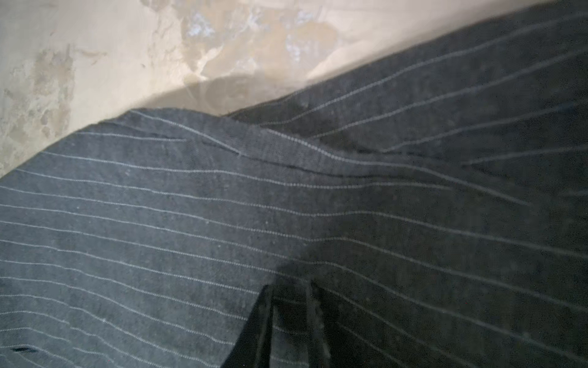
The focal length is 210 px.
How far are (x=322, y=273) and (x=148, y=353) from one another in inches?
4.53

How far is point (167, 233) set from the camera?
11.4 cm

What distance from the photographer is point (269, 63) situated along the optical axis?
112mm

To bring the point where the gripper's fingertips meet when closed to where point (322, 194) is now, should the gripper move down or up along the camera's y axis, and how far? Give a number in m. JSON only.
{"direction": "up", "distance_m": 0.045}

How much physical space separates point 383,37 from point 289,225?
9.1 centimetres

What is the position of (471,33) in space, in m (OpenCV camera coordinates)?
(0.069, -0.053, 0.078)

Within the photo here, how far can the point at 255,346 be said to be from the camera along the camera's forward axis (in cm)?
6.1

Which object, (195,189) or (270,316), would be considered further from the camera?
(195,189)

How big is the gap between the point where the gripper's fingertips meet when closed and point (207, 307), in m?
0.048

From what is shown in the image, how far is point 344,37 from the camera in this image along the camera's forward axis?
0.324 feet

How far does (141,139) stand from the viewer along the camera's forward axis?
128 millimetres

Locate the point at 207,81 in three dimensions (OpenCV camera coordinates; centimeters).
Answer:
(-5.1, -5.8, 12.7)

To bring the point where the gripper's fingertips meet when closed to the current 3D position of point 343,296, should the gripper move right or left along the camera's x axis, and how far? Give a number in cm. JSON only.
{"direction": "right", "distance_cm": 2.3}

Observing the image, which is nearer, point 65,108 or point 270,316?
point 270,316

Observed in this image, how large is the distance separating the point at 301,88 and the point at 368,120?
3.9cm

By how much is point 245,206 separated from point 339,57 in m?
0.082

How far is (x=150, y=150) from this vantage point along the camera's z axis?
0.125 metres

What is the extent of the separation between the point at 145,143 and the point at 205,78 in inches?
2.08

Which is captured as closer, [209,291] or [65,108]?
[209,291]

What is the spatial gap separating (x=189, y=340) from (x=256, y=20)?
0.170 metres

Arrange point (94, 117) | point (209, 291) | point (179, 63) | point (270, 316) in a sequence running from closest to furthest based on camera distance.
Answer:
point (270, 316) → point (209, 291) → point (179, 63) → point (94, 117)

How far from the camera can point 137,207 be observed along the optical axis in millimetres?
122

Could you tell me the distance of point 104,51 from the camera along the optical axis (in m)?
0.164

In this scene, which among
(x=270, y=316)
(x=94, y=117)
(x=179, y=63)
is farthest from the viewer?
(x=94, y=117)

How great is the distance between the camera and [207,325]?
0.110 m

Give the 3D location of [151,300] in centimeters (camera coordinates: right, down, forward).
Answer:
(-8.0, 6.3, 11.8)

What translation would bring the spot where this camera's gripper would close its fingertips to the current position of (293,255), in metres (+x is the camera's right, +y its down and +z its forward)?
(0.003, -0.018, 0.003)
